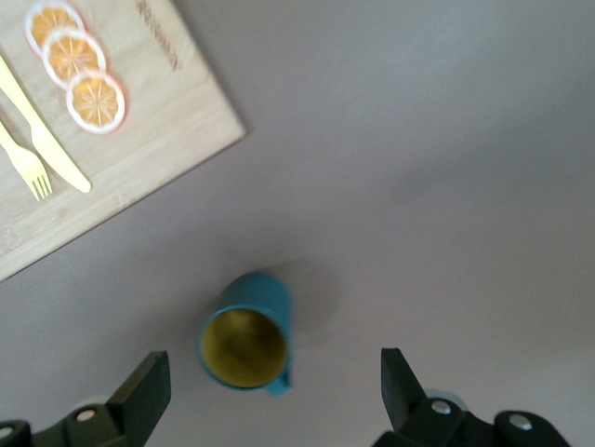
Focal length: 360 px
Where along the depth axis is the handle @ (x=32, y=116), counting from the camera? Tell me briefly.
Approximately 13.6 inches.
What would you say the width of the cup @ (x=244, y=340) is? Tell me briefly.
It measures about 3.2 inches.
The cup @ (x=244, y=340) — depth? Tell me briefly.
The camera is 15.2 inches from the cup @ (x=244, y=340).
